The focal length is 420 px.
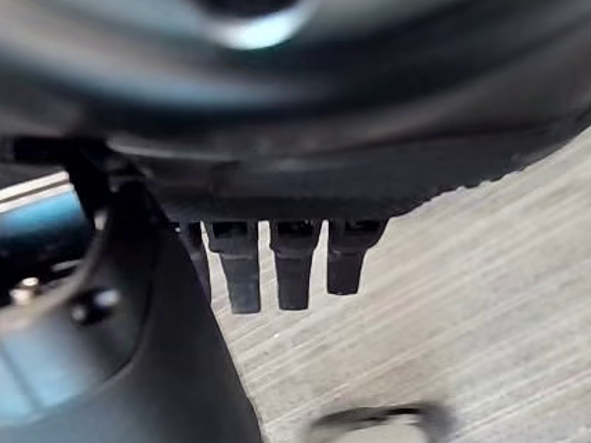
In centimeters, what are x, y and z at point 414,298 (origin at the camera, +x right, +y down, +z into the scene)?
(16.6, 10.9, 58.0)

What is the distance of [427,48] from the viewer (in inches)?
1.81

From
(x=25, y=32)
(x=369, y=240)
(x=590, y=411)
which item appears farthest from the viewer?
(x=590, y=411)

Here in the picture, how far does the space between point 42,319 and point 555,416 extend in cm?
60.4

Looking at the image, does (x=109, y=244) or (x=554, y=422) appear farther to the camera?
(x=554, y=422)

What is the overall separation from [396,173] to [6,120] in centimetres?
4.9

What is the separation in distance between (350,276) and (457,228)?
0.457 m

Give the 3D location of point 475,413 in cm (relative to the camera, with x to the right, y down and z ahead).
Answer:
(22.8, 24.4, 52.2)

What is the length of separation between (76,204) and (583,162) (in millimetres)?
634

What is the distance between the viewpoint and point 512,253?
1.803 feet

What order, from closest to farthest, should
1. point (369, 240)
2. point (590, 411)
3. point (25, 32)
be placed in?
point (25, 32), point (369, 240), point (590, 411)

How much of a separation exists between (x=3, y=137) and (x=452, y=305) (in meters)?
0.583

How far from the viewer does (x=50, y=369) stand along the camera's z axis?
41 mm

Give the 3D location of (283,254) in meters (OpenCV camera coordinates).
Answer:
(-0.004, 0.010, 0.121)

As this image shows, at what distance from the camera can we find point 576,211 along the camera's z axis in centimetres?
53.5

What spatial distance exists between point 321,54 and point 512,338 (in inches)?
22.75

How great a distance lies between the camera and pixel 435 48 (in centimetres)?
4.6

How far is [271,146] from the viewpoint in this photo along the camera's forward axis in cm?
5.1

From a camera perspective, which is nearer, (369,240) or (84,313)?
(84,313)

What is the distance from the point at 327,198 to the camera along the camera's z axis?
68 mm

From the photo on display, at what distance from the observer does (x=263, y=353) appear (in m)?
0.643

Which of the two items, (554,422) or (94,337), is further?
(554,422)

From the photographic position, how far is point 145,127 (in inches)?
1.83
